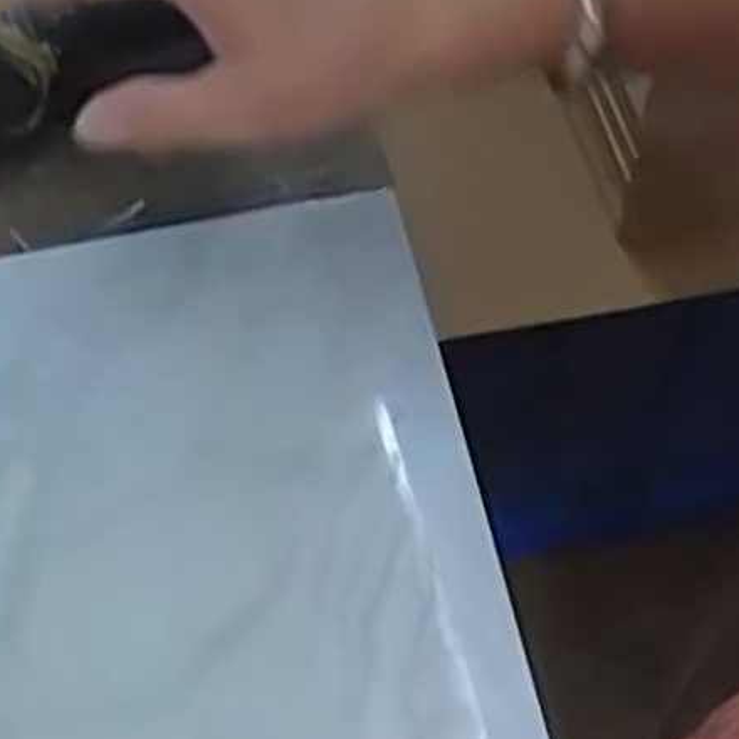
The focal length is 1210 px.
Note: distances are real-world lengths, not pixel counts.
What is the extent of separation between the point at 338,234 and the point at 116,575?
0.156 m

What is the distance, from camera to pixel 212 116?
37.9cm

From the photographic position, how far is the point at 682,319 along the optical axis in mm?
827

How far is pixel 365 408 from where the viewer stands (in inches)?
16.75

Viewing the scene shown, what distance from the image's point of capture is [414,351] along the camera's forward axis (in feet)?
1.436

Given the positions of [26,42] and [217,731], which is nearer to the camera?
[217,731]

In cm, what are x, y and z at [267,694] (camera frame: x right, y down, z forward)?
(-3.0, 9.8, 36.9)

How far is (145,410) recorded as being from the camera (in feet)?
1.395

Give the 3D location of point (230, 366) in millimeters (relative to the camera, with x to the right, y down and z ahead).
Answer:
(-49, -1, 435)

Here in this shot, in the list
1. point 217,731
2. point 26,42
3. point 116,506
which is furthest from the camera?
point 26,42

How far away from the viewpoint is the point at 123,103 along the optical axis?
0.400m

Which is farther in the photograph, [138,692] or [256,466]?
[256,466]

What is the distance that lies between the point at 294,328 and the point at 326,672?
131 millimetres

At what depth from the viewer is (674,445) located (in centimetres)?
100.7

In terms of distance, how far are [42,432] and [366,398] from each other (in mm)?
113

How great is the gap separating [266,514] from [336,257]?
0.113 m

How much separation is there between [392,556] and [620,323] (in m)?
0.456

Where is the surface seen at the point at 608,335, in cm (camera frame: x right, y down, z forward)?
(16.4, -2.4, 82.0)

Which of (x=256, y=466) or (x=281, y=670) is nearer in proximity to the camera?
(x=281, y=670)

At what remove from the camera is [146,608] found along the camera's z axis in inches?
15.26

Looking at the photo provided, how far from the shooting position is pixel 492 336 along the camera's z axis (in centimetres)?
77.9

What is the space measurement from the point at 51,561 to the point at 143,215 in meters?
0.150

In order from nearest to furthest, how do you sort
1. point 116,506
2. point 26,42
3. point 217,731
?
point 217,731, point 116,506, point 26,42
